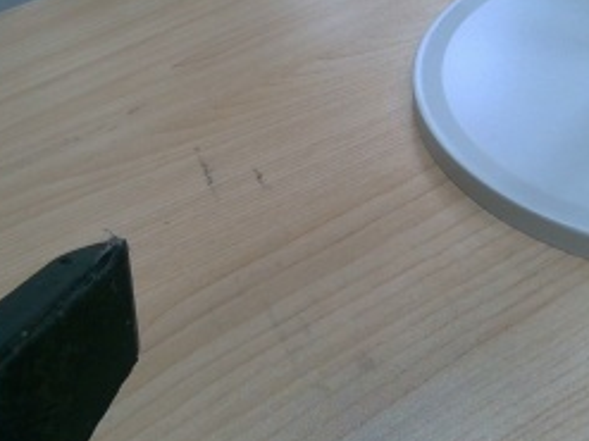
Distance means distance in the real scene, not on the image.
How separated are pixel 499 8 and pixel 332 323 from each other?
188 millimetres

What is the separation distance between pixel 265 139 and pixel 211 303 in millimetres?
90

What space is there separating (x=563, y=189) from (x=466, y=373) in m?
0.077

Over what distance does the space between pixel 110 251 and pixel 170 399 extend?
0.334 ft

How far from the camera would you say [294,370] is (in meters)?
0.172

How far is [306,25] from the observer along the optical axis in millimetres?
309

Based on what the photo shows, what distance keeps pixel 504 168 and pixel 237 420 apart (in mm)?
132

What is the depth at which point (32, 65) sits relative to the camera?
0.348m

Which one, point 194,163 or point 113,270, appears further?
point 194,163

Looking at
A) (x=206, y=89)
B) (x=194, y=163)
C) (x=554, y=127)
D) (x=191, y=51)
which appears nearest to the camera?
(x=554, y=127)

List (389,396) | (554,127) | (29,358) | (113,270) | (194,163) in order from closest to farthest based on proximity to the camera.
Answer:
1. (29,358)
2. (113,270)
3. (389,396)
4. (554,127)
5. (194,163)

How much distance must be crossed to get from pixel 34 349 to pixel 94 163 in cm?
21.5

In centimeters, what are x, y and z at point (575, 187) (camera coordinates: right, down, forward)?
(10.1, -1.2, 18.1)

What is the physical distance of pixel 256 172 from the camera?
0.777ft

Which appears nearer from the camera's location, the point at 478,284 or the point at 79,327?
the point at 79,327

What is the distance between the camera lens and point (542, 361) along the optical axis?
155 mm

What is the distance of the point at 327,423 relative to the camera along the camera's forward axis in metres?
0.158

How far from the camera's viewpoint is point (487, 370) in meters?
0.157

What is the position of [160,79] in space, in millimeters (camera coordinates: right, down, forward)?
(-77, -81, 304)

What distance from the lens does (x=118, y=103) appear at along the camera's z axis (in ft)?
0.976

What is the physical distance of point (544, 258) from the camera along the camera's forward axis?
0.177 meters

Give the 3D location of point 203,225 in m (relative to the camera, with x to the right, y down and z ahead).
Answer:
(-0.038, 0.002, 0.223)

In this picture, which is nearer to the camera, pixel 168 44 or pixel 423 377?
pixel 423 377
